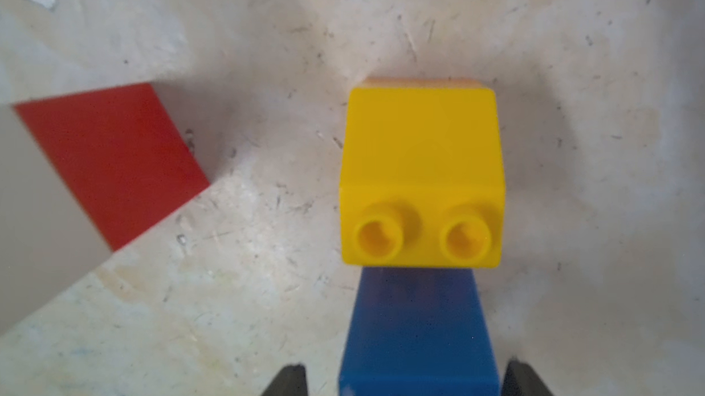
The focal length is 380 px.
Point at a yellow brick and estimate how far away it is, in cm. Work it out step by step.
Location: (422, 170)
Endpoints: (341, 173), (503, 173)
Size in the image = 503 - 341 = 162 px
Real size ≈ 3.1 cm
Distance from the camera = focal length * real size / size in the image = 380 * 3.1 / 162 = 7.3 cm
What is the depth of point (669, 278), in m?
0.12
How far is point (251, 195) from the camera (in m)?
0.12
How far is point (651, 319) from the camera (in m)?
0.12
